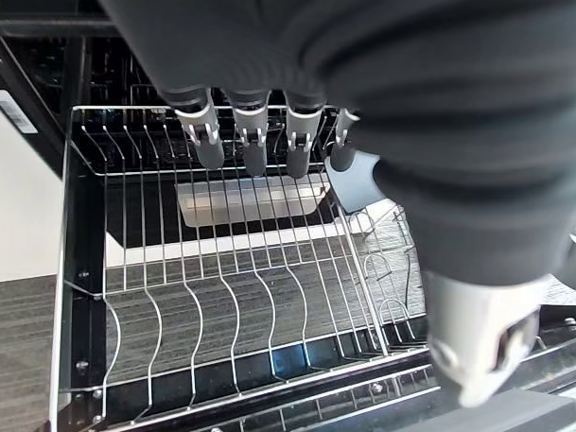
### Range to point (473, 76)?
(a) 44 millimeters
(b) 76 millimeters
(a) 44 millimeters

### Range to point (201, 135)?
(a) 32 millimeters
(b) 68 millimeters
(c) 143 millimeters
(c) 143 millimeters

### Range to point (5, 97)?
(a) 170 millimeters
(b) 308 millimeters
(b) 308 millimeters

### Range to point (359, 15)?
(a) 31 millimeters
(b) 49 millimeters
(b) 49 millimeters

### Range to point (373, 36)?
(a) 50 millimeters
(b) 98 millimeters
(a) 50 millimeters

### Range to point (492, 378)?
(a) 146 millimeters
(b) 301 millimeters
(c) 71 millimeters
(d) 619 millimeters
(c) 71 millimeters

